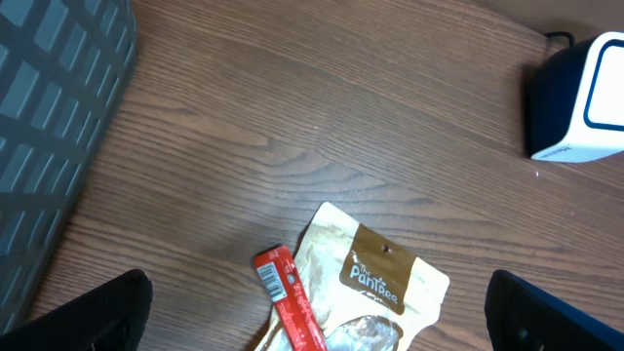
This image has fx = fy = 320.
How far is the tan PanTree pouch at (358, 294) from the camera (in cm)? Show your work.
Real size: about 13.8 cm
Endpoints: (296, 256), (419, 331)
Apparent size = sqrt((419 - 296)^2 + (331 - 256)^2) = 144 px
Distance from the camera = focal length * real size / apparent size = 320 * 13.8 / 144 = 30.7 cm
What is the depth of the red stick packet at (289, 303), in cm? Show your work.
Real size: about 2.7 cm
Endpoints: (277, 309), (305, 296)
Apparent size = sqrt((305 - 277)^2 + (309 - 296)^2) = 31 px
Distance from the camera = focal length * real size / apparent size = 320 * 2.7 / 31 = 27.9 cm
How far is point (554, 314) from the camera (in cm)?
6.8
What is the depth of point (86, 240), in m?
0.27
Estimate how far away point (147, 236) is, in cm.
27.7
